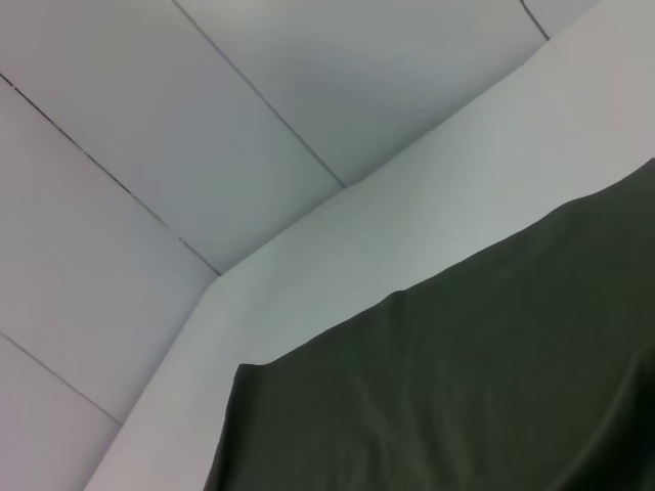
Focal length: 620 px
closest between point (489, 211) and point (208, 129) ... point (489, 211)
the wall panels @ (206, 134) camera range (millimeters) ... 1109
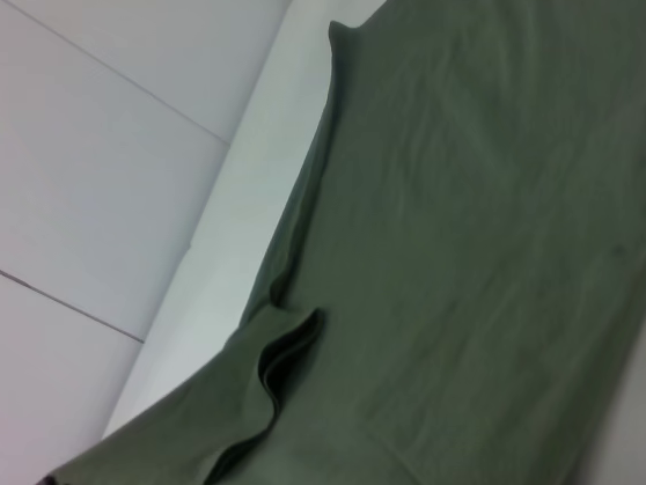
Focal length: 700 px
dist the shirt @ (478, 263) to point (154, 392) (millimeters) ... 568
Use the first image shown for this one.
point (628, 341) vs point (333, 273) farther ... point (333, 273)
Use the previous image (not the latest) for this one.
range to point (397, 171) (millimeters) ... 945
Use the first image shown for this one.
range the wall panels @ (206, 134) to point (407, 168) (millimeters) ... 394
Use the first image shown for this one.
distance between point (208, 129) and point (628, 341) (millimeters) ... 879
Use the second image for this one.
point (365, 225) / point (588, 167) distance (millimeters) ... 219
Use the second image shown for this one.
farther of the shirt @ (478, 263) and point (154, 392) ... point (154, 392)
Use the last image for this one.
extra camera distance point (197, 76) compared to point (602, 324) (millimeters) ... 958
